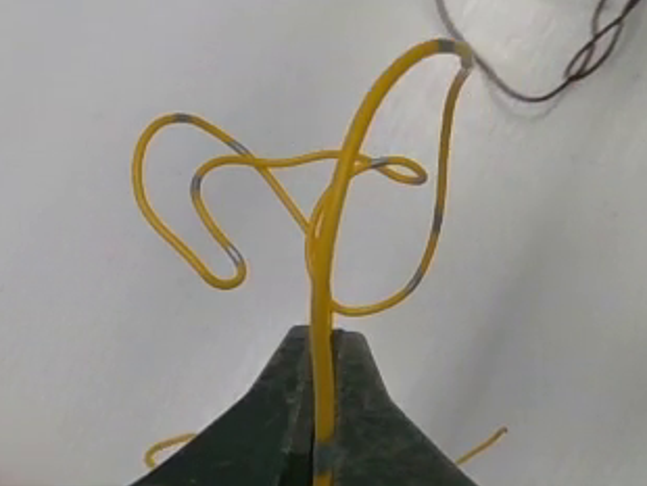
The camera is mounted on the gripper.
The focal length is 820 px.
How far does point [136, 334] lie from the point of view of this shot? 32.7 centimetres from the camera.
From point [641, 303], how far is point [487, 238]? Roughly 6.4 centimetres.
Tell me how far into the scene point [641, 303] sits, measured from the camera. I'd estimate 30.8 centimetres.
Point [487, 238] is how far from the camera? Around 32.0 centimetres.
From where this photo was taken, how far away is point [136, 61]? About 34.8 centimetres from the camera.
